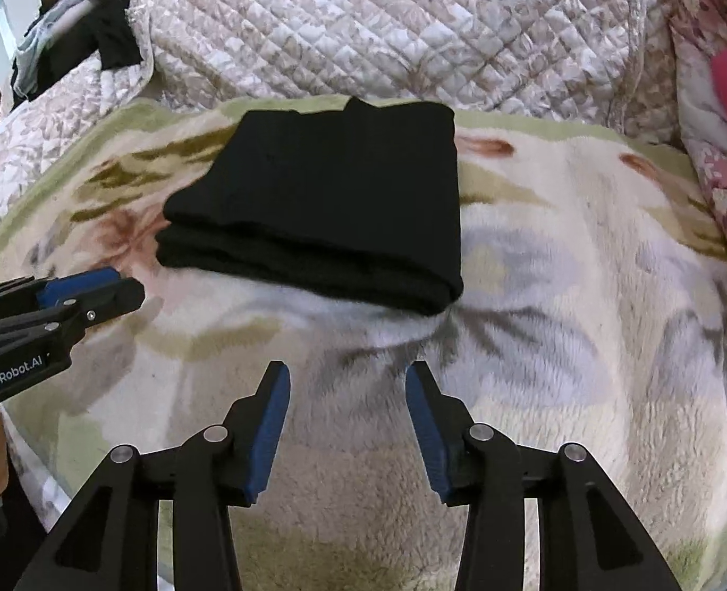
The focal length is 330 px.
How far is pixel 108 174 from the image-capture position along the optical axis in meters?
0.285

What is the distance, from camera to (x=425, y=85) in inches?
13.76

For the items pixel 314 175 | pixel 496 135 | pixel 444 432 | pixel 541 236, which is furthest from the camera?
pixel 496 135

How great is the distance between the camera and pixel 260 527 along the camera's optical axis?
0.108 m

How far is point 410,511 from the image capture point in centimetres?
10.9

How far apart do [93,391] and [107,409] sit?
0.021 meters

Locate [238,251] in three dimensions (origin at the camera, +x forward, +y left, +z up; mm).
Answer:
(181, 73, 25)

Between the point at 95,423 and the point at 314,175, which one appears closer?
the point at 95,423

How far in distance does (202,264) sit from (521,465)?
207mm

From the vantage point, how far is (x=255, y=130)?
256mm

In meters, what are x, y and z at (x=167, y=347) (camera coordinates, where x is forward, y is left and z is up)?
(0.166, 0.115, -0.032)

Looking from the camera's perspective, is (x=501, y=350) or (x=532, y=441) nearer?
(x=532, y=441)

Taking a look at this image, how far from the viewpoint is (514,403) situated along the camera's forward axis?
0.134 metres

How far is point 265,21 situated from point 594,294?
508 millimetres

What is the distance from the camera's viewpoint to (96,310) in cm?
11.9

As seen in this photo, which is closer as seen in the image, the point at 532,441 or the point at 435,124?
the point at 532,441

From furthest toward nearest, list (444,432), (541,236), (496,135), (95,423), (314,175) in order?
1. (496,135)
2. (314,175)
3. (541,236)
4. (95,423)
5. (444,432)

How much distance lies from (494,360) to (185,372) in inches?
6.35

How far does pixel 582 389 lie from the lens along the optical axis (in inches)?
5.14

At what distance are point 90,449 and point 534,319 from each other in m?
0.266

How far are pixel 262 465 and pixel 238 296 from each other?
0.130 meters

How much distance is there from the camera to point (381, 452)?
0.127 metres

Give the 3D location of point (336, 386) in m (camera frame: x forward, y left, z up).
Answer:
(0.148, 0.012, -0.042)
